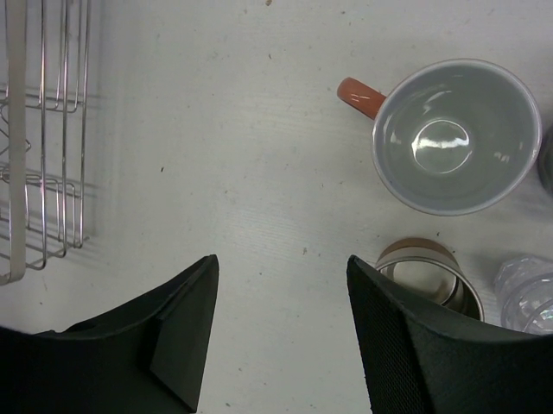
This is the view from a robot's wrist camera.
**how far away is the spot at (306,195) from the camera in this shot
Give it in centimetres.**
31.8 centimetres

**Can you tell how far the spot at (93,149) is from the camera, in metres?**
0.411 metres

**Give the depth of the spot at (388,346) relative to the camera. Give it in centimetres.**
9.7 centimetres

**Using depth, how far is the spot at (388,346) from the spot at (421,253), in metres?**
0.141 metres

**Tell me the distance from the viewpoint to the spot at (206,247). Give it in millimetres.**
369 millimetres

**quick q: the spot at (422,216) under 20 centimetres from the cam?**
no

